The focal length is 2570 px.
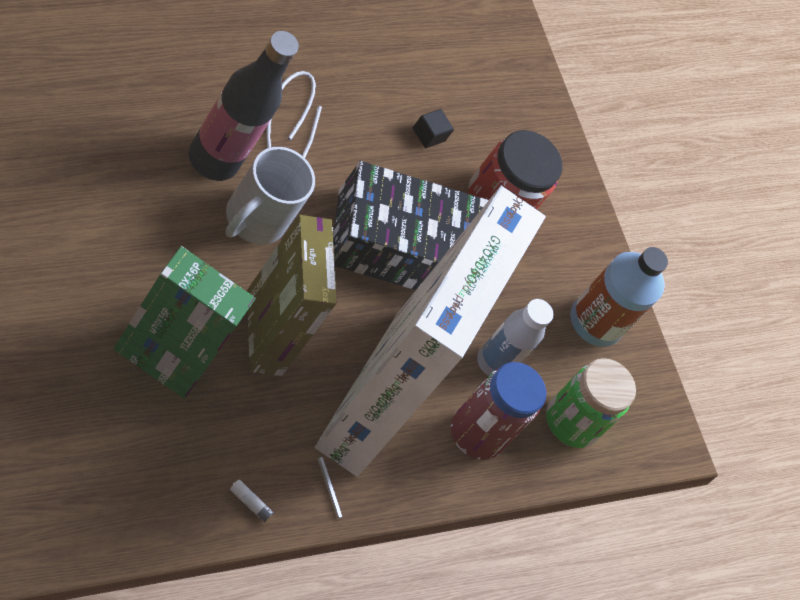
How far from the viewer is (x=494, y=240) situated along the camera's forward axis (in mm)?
2554

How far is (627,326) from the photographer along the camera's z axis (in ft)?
9.401

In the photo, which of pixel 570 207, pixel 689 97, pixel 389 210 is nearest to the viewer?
pixel 389 210

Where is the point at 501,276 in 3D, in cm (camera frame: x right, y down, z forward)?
(10.0, -2.3, 253.6)

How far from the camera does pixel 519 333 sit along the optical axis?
9.030 ft

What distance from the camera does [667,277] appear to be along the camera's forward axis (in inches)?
157.16

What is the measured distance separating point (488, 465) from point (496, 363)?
11.5cm

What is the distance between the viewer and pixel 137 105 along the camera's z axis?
2.817 m

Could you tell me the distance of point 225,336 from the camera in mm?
2551

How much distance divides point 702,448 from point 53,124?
2.648 feet

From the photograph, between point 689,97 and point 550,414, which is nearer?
point 550,414

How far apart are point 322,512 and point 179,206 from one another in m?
0.376

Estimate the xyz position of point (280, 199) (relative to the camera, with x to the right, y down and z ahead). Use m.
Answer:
(-0.131, -0.110, 2.817)

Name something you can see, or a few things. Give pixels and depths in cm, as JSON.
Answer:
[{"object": "box", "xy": [183, 322], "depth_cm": 256.7}, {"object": "mug", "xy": [269, 196], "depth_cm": 271.4}]

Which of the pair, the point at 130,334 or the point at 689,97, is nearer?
the point at 130,334

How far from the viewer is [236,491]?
262.5 cm

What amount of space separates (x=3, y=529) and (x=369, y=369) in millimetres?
416

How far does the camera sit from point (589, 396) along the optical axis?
274.3 centimetres
